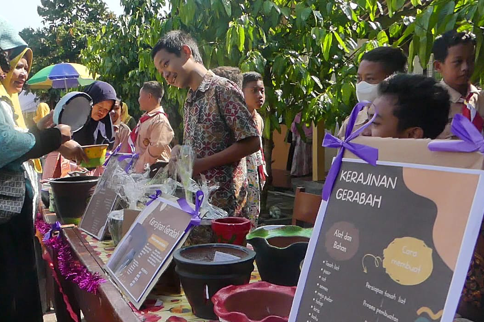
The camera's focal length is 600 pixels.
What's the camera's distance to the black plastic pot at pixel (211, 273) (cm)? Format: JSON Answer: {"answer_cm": 169}
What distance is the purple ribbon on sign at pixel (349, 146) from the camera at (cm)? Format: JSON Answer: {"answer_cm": 150}
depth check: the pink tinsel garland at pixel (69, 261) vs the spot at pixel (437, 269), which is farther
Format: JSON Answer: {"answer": "pink tinsel garland at pixel (69, 261)"}
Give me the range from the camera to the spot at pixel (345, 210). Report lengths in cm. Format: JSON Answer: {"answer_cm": 146}
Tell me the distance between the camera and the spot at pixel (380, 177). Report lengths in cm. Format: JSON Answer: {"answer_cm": 142}
